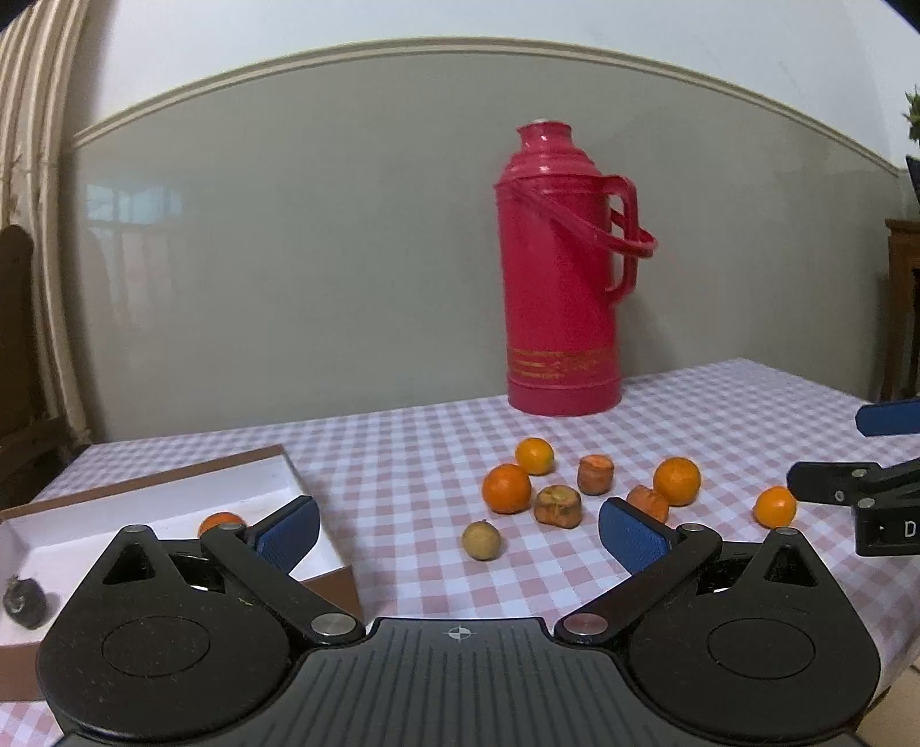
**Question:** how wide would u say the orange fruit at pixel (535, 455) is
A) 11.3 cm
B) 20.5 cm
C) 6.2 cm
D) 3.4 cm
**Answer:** D

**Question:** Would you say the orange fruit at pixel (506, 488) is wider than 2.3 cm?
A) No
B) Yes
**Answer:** B

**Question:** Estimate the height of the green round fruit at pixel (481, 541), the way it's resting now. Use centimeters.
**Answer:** 2.4 cm

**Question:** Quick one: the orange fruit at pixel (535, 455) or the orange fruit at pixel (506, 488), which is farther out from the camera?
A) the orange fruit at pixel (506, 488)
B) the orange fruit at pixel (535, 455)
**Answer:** B

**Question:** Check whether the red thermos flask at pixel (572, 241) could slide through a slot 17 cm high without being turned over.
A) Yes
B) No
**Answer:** B

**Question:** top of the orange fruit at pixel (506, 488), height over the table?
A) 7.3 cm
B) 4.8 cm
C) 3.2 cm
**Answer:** C

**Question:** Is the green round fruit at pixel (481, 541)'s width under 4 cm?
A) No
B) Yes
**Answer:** B

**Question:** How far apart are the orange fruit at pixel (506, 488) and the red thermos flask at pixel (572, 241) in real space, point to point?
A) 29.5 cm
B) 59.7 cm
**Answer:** A

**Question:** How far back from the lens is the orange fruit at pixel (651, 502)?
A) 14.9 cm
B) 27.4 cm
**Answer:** B

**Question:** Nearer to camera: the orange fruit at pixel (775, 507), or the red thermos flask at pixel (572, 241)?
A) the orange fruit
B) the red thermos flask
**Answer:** A

